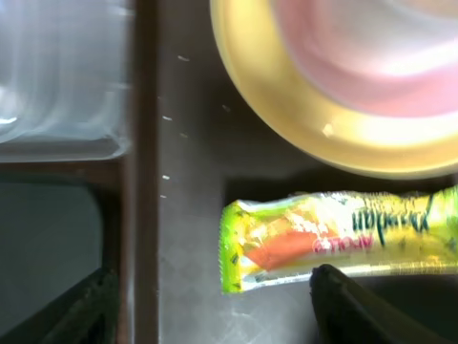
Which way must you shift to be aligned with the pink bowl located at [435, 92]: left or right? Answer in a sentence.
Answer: The pink bowl lies to the gripper's right.
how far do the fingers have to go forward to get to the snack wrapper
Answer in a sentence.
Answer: The approach-axis offset between the TCP and the snack wrapper is 6.8 cm.
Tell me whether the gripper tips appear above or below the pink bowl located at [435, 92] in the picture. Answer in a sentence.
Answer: In the picture, the gripper tips are below the pink bowl located at [435, 92].
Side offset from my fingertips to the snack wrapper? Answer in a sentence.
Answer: The left-right offset of the snack wrapper with respect to the end effector is 9.2 cm right.
